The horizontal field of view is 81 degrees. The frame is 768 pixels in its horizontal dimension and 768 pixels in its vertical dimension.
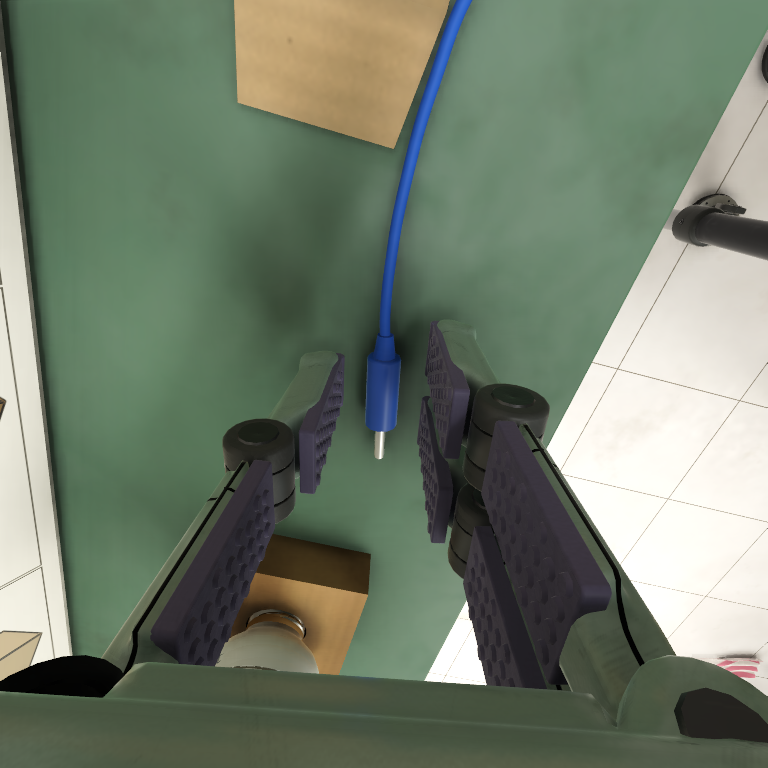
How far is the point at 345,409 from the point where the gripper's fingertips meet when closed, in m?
0.048

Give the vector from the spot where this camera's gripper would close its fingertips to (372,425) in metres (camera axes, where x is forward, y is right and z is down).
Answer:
(0.035, -0.004, 0.008)

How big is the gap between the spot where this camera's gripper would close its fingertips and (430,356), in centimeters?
2.1

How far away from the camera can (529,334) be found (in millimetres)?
159

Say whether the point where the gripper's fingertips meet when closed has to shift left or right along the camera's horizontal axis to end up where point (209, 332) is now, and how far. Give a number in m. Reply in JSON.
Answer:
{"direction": "left", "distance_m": 0.063}

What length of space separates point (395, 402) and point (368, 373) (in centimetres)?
1.5

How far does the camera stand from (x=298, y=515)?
0.662ft

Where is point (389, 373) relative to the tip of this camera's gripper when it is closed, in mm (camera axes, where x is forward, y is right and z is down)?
(25, 2, -11)

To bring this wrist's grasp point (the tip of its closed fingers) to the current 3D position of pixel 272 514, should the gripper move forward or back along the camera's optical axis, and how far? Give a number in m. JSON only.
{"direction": "back", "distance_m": 0.037}

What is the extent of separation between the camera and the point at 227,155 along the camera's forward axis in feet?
0.444

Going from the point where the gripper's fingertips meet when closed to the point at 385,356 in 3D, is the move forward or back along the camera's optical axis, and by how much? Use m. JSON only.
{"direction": "forward", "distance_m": 0.024}

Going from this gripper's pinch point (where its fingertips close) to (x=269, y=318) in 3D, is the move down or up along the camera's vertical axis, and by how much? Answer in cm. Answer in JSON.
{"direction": "up", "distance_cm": 3.0}

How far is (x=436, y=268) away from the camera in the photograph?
0.149m

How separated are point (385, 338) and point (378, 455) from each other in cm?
5.0

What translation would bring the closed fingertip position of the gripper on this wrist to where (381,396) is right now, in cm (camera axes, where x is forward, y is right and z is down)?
(2.8, 0.0, -0.3)

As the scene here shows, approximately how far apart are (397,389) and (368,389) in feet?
0.034

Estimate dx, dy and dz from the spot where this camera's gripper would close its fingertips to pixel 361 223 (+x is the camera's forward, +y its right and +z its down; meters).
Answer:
(0.013, -0.007, -0.058)

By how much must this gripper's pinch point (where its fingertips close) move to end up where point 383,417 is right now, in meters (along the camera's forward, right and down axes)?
(0.033, 0.000, 0.005)

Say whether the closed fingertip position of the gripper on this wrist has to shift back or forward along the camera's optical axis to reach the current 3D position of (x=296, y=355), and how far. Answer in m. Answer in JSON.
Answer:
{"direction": "forward", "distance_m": 0.035}

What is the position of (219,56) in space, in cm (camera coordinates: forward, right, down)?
(12.4, -4.6, -9.1)
